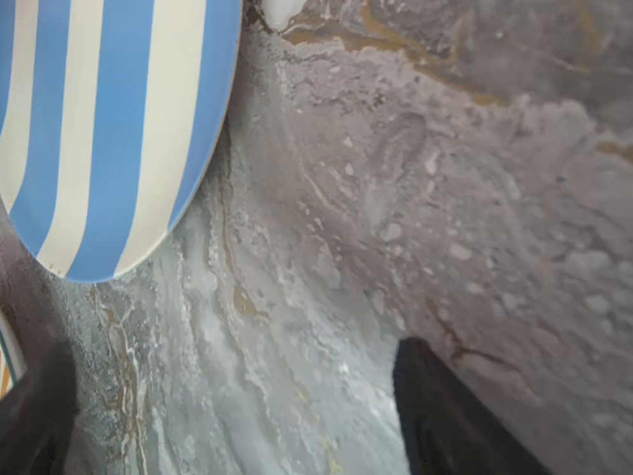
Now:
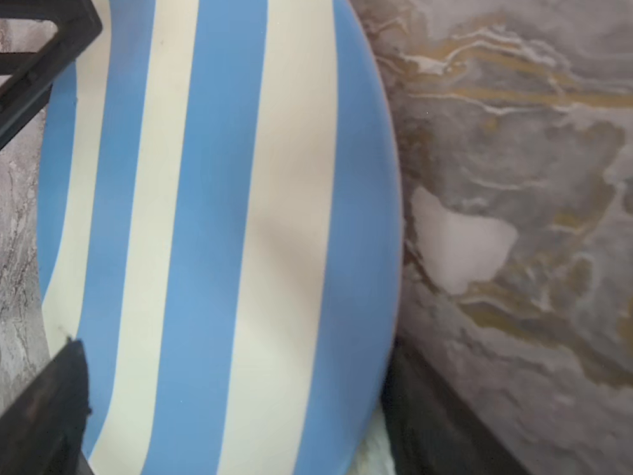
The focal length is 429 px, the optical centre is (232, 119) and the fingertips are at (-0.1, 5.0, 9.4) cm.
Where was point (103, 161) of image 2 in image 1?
[41, 27]
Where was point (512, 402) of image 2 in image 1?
[310, 84]
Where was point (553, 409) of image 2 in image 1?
[329, 78]
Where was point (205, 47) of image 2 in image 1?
out of view
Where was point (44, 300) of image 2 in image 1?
out of view
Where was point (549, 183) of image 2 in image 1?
out of view
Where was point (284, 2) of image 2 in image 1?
out of view
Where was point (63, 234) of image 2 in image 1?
[9, 99]
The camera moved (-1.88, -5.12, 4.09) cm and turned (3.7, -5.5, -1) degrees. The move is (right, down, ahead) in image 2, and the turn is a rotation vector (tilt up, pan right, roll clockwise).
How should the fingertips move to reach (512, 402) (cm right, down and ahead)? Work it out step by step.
Same point in image 1: (310, 84)
Lens distortion: small
Without the rotation = (310, 84) rotated by (-3.7, 5.5, 1) degrees = (354, 113)
Parallax in y = 113 - 402 = -289 px
Pixels from centre = 113 - 119 = -6 px
Depth = (focal length · move down - pixels from centre · move ahead) / parallax = (429 · (-5.12) - (-6) · 4.09) / (-289) = (-2196.48 - (-24.54)) / (-289) = -2171.94 / (-289) = 7.5 cm
Right of the camera ≈ 4.9 cm
Down from the camera ≈ 4.7 cm
Offset = (right, down, depth) - fingertips = (4.9, 4.7, 7.5) - (-0.1, 5.0, 9.4) = (5.0, -0.3, -1.9) cm
Would closing now pinch that exact spot? no
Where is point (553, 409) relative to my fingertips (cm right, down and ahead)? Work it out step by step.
Same point in image 1: (329, 78)
Lens distortion: small
Without the rotation = (329, 78) rotated by (-3.7, 5.5, 1) degrees = (373, 107)
Parallax in y = 107 - 409 = -302 px
Pixels from centre = 107 - 119 = -12 px
Depth = (focal length · move down - pixels from centre · move ahead) / parallax = (429 · (-5.12) - (-12) · 4.09) / (-302) = (-2196.48 - (-49.08)) / (-302) = -2147.4 / (-302) = 7.1 cm
Right of the camera ≈ 5.3 cm
Down from the camera ≈ 4.5 cm
Offset = (right, down, depth) - fingertips = (5.3, 4.5, 7.1) - (-0.1, 5.0, 9.4) = (5.4, -0.5, -2.3) cm
Would closing now pinch that exact spot? no
